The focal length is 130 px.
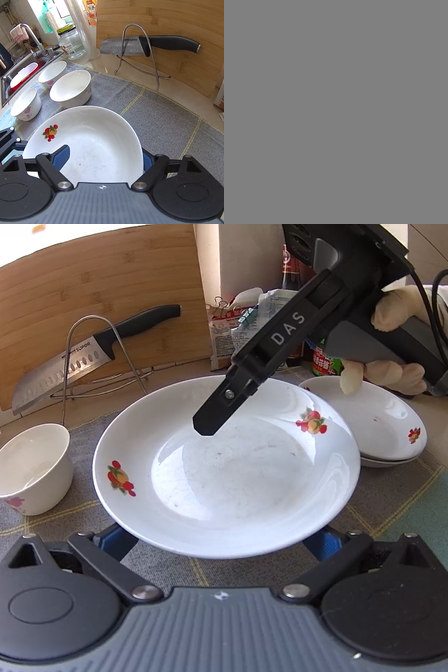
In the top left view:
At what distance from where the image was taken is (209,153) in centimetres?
17.4

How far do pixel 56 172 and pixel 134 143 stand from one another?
8.1cm

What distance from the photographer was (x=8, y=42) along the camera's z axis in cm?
117.9

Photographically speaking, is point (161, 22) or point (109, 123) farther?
point (161, 22)

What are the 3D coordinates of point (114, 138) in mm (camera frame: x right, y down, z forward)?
(3, 30, 149)

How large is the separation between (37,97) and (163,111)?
0.325 metres

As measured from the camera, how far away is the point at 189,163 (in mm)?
78

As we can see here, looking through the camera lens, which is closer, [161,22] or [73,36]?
[161,22]

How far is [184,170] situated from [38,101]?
37.2cm

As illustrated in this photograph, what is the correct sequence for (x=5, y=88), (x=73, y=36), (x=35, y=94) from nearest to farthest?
(x=35, y=94), (x=73, y=36), (x=5, y=88)

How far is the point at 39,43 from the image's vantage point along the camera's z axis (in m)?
0.633

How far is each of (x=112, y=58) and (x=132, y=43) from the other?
17.0 centimetres

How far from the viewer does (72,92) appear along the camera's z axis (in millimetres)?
344

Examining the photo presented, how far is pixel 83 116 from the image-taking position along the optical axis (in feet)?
0.557

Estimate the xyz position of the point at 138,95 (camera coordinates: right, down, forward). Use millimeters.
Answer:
(61, -39, 294)

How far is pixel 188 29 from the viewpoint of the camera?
0.163 m

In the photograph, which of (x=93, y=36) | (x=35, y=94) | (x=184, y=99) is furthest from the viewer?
(x=93, y=36)

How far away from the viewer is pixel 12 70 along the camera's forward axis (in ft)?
2.779

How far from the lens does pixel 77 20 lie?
1.095ft

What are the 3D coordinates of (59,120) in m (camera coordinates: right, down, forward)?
(-0.074, 0.011, 0.172)

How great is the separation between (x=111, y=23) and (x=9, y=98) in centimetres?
56.0

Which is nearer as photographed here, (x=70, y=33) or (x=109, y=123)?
(x=109, y=123)

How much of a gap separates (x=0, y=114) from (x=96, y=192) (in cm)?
63.7
